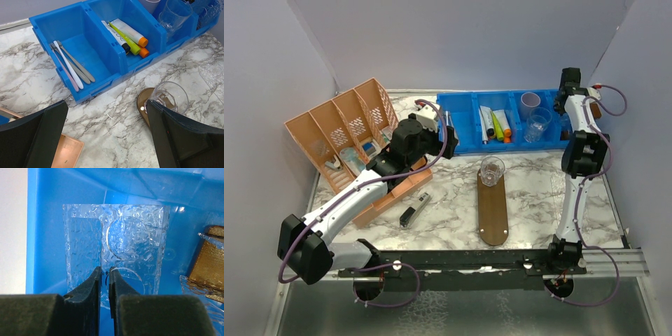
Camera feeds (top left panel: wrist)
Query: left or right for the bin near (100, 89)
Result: left
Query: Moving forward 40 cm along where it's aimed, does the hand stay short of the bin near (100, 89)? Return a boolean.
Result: False
